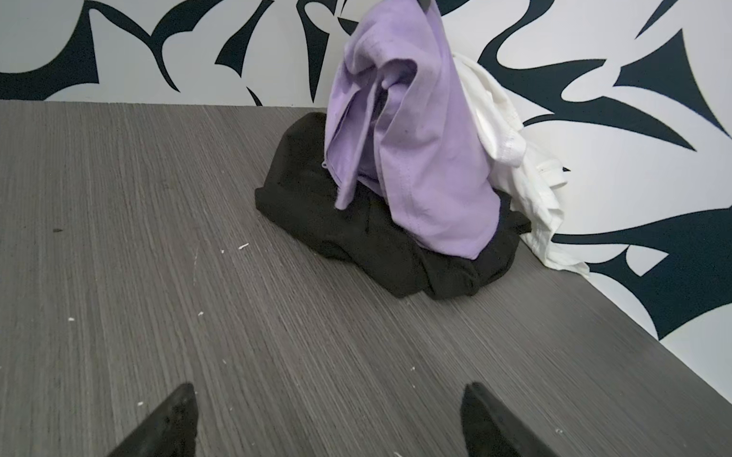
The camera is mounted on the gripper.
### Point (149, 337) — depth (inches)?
7.5 in

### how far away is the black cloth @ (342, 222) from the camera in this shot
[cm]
28.3 cm

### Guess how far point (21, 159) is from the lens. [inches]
9.7 in

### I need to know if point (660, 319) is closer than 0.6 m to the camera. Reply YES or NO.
YES

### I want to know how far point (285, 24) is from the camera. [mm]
463 mm

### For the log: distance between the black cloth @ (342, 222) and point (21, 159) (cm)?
28.4 cm

